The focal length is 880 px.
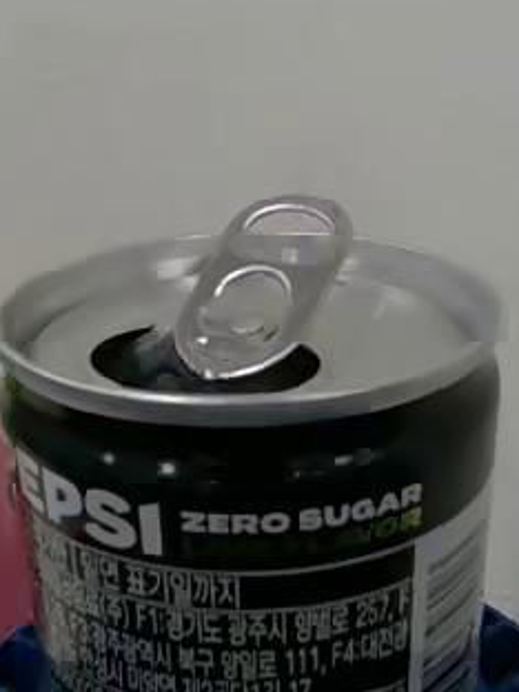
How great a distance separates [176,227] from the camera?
0.264 m

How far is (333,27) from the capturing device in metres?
0.214

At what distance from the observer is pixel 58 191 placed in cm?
27.8

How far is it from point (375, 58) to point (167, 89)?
0.062 m

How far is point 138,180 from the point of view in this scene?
262 millimetres

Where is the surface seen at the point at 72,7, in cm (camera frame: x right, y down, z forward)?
(-5.3, -9.6, 24.5)

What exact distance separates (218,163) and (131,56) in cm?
3.8

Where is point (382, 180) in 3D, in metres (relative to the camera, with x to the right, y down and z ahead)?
(0.032, -0.043, 0.226)

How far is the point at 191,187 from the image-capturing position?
0.254 metres

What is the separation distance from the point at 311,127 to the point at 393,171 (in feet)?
0.081

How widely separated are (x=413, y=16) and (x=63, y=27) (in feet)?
0.342

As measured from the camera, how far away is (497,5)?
195 millimetres

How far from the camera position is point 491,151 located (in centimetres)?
21.0

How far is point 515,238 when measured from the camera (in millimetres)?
217

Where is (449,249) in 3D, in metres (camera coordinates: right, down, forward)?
(0.049, -0.025, 0.226)

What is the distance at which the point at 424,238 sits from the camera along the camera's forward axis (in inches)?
8.96
